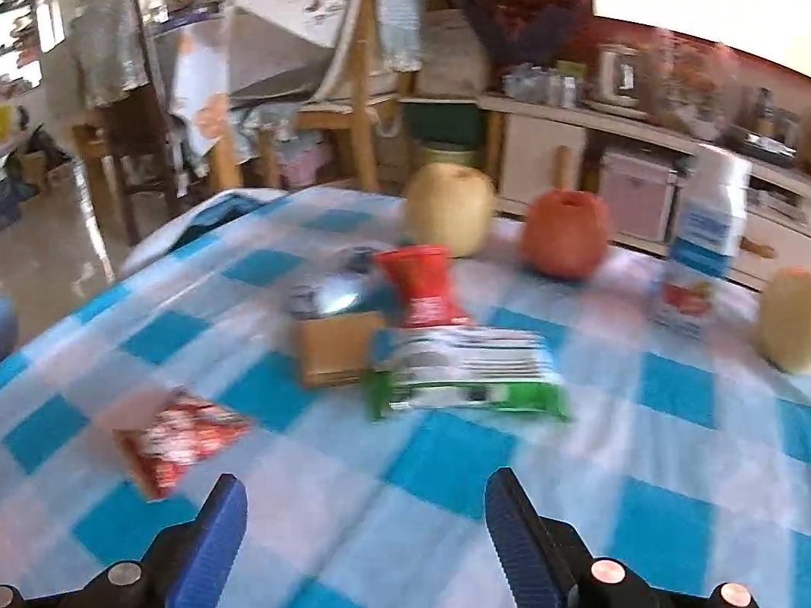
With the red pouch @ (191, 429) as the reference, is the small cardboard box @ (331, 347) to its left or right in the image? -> right
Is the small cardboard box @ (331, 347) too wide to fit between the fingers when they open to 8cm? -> no
